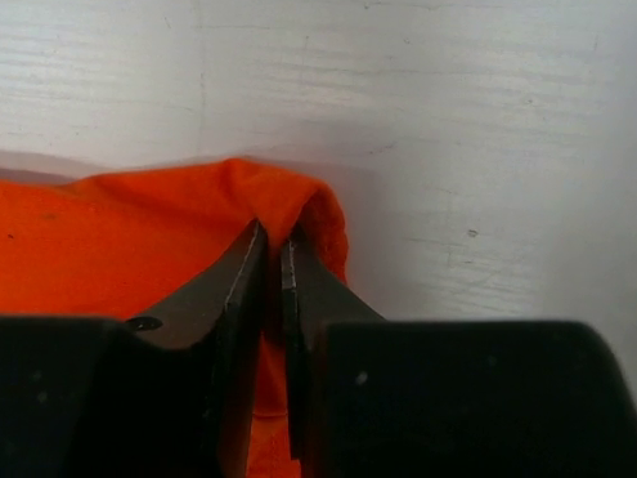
How far apart sideways are the gripper tips and the orange cloth @ x=103, y=245, and in what direction?
left 5.5 cm
What's the camera's distance to the orange cloth @ x=103, y=245?
15.9 cm
